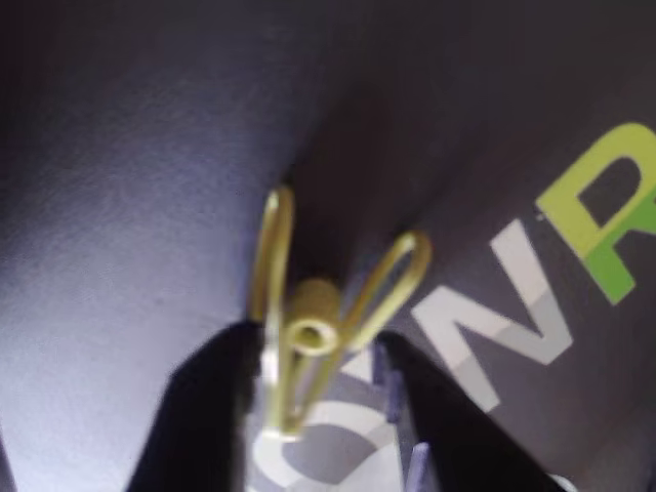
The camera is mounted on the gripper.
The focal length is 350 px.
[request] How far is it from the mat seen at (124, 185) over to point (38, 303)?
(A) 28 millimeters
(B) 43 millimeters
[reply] (B)
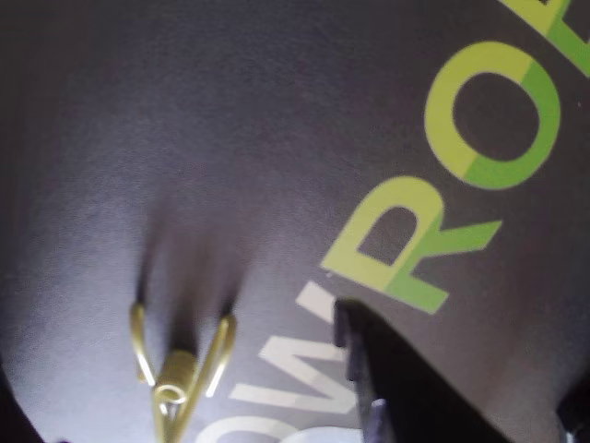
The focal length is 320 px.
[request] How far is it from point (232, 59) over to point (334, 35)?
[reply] 30 millimeters.
